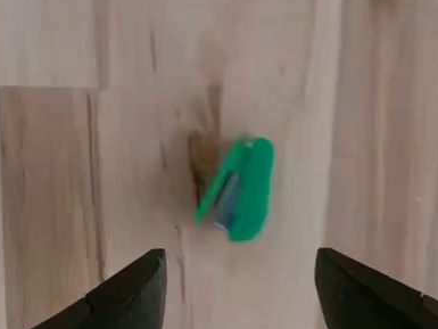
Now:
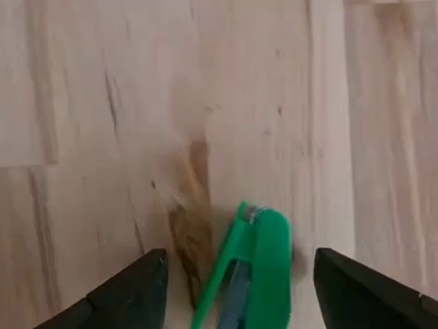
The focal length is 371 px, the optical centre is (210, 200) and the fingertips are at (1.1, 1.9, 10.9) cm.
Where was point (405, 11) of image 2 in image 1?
out of view
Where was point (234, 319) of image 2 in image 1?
[227, 214]
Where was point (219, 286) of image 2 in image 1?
[218, 193]
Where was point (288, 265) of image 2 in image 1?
[271, 179]
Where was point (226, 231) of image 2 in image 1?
[228, 153]
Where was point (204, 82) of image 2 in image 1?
[225, 38]
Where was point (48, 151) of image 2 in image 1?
[102, 79]
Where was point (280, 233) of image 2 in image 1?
[268, 157]
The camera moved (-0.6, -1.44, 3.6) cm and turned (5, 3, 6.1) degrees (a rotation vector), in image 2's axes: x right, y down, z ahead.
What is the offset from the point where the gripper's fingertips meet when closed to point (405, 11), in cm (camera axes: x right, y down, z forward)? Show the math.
In image 1: out of view, so can't triangulate
Depth ≈ 11.3 cm
Right of the camera = (x - centre x) * depth / focal length = (405 - 210) * 11.3 / 371 = 5.9 cm
Down from the camera = (y - centre y) * depth / focal length = (11 - 200) * 11.3 / 371 = -5.8 cm
From the fingertips = (right, down, depth) - fingertips = (5.9, -5.8, 11.3) - (1.1, 1.9, 10.9) = (4.8, -7.7, 0.4) cm
Would the fingertips close on that exact spot? no
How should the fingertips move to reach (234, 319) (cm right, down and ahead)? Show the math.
In image 1: (227, 214)
Lens distortion: small
Corrected for the turn = (227, 214) rotated by (-5, -3, -6.1) degrees = (211, 246)
Shift in y = 246 - 319 = -73 px
Pixels from centre = 246 - 200 = 46 px
Depth = (focal length * move down - pixels from centre * move ahead) / shift = (371 * (-1.44) - 46 * 3.6) / (-73) = (-534.24 - 165.6) / (-73) = -699.84 / (-73) = 9.6 cm
Right of the camera = (x - centre x) * depth / focal length = (234 - 210) * 9.6 / 371 = 0.6 cm
Down from the camera = (y - centre y) * depth / focal length = (319 - 200) * 9.6 / 371 = 3.1 cm
From the fingertips = (right, down, depth) - fingertips = (0.6, 3.1, 9.6) - (1.1, 1.9, 10.9) = (-0.5, 1.2, -1.3) cm
Would the fingertips close on that exact spot? yes
